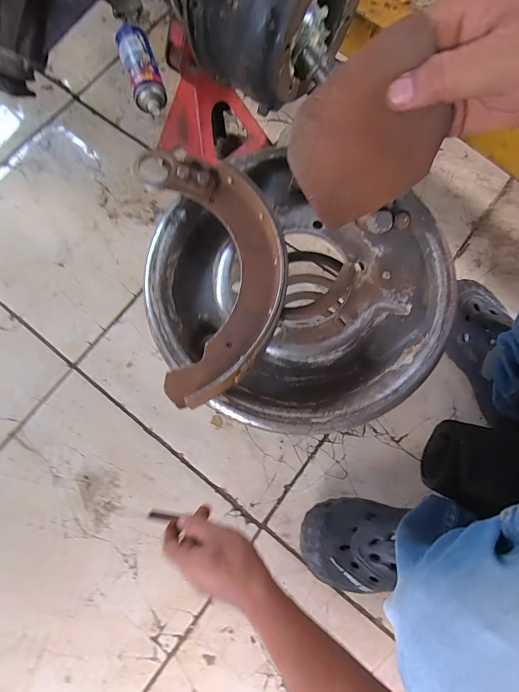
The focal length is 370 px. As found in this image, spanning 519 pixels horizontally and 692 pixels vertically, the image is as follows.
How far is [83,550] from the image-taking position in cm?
54.6

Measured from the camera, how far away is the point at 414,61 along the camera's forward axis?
20.1cm

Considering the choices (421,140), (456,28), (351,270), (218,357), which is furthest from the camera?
(351,270)

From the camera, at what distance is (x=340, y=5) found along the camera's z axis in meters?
0.40

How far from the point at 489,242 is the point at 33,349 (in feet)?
2.70

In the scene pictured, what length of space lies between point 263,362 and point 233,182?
162mm

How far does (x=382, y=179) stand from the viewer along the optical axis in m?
0.25

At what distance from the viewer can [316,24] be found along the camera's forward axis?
1.280ft

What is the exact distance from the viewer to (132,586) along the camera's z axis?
0.53m

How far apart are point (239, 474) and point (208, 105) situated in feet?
1.90

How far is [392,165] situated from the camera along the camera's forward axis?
243 mm

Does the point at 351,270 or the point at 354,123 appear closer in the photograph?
the point at 354,123

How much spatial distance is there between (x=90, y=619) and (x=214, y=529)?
30.1 cm

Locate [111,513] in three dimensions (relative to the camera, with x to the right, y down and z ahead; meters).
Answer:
(-0.226, 0.255, 0.560)

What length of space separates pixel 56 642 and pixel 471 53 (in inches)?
30.14

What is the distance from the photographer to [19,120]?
0.73m

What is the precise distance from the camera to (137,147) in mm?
721

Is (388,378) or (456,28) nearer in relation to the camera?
(456,28)

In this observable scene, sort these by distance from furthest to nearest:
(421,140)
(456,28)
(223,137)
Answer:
(223,137)
(421,140)
(456,28)

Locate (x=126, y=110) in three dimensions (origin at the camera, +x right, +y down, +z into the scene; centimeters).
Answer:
(-26.9, -47.6, 74.2)

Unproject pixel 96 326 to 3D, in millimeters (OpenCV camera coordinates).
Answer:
(-281, -34, 635)

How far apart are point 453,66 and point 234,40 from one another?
28.6 centimetres

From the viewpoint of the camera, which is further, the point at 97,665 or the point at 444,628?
the point at 97,665
